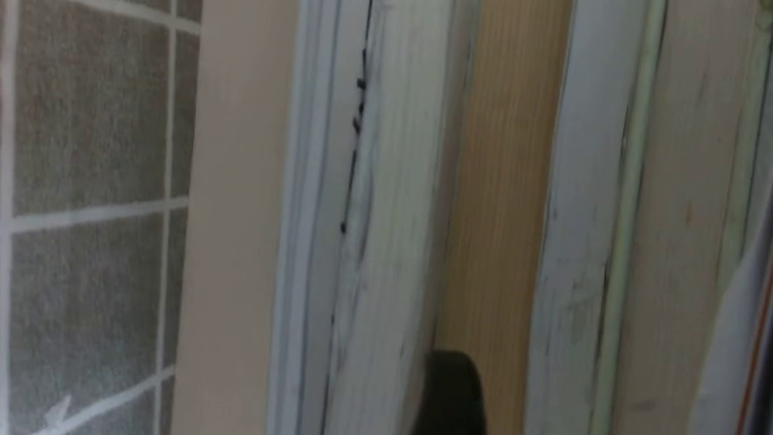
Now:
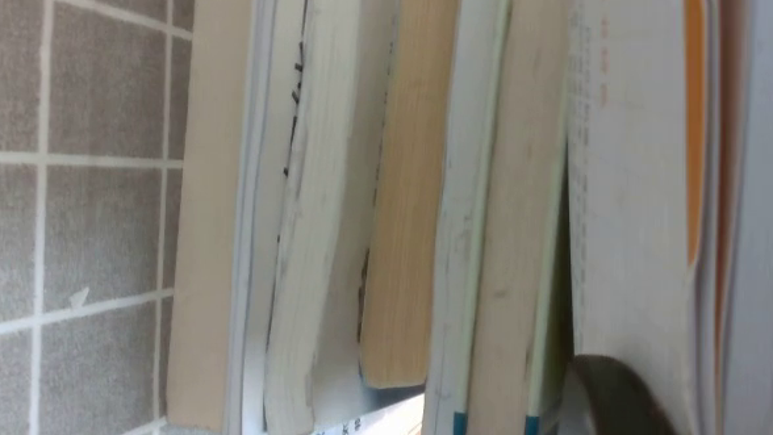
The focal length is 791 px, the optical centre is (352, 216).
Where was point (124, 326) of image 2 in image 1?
[116, 431]
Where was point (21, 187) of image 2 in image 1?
out of view
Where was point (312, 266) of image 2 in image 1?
[381, 359]
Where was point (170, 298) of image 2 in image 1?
[171, 379]
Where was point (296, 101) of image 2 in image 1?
[357, 130]
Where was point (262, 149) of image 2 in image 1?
[315, 199]
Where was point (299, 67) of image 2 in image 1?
[361, 84]
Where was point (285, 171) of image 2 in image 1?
[343, 227]
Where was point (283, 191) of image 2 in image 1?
[339, 254]
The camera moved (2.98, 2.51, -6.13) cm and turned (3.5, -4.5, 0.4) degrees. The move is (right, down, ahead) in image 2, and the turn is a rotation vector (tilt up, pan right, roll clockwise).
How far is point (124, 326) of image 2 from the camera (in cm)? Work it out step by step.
Same point in image 1: (116, 431)
Lens distortion: small
With the camera's turn undone = (116, 431) rotated by (-3.5, 4.5, -0.4) degrees = (180, 480)
Shift in y = 480 - 326 = 154 px
Pixels from centre = 480 - 216 = 264 px
Depth = (focal length * move down - pixels from centre * move ahead) / shift = (791 * 2.51 - 264 * (-6.13)) / 154 = (1985.41 - (-1618.32)) / 154 = 3603.73 / 154 = 23.4 cm
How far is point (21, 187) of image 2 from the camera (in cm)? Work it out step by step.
Same point in image 1: out of view, so can't triangulate
Depth ~ 19.6 cm
